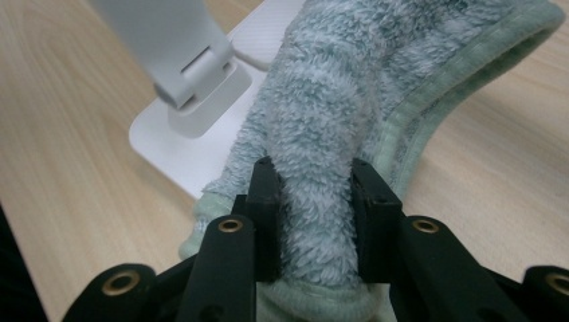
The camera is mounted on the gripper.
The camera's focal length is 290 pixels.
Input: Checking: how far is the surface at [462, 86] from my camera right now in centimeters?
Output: About 10.3 centimeters.
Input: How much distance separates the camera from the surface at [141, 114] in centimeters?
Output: About 17.0 centimeters.
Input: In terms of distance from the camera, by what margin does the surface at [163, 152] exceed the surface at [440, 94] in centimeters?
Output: About 6.2 centimeters.
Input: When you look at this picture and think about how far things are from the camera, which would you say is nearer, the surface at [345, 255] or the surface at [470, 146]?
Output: The surface at [345, 255].
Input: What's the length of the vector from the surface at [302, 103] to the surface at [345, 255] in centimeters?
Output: About 4.4 centimeters.
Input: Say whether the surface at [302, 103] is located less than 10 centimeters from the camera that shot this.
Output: Yes.
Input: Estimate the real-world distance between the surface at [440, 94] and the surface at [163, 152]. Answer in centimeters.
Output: About 13.4 centimeters.
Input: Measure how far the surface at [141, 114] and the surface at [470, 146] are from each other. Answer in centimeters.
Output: About 17.9 centimeters.
